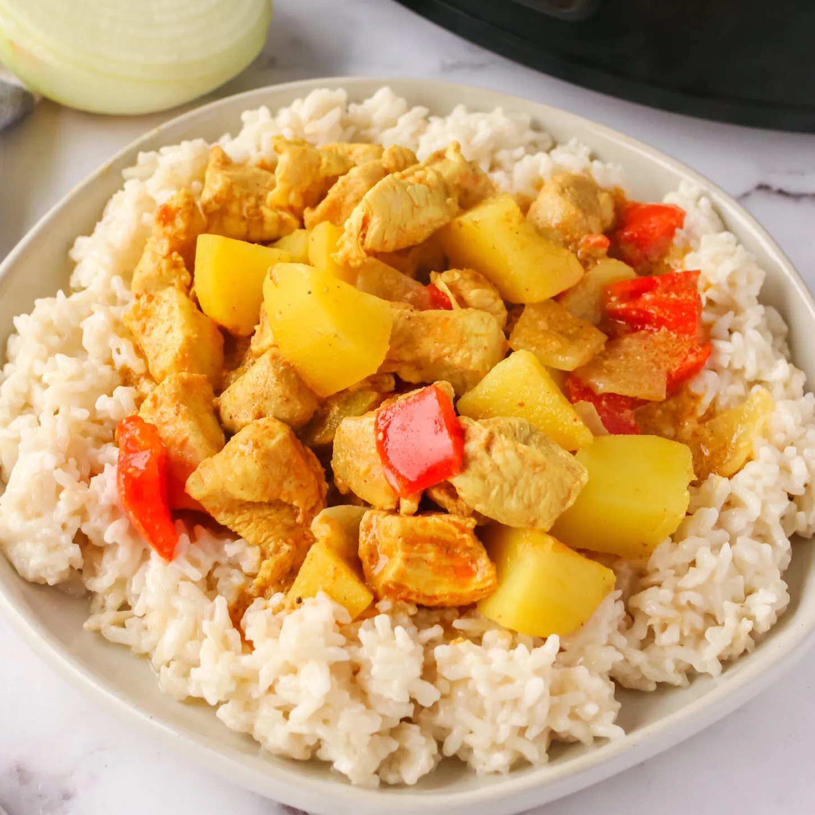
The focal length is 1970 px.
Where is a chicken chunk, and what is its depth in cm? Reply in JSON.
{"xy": [264, 495], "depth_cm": 46.1}
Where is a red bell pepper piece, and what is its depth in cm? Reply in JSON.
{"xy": [146, 484], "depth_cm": 47.0}
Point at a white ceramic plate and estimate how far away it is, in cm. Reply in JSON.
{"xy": [451, 780], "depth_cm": 44.1}
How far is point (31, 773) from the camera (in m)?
0.469
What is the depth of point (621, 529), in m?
0.467
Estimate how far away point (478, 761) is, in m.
0.439
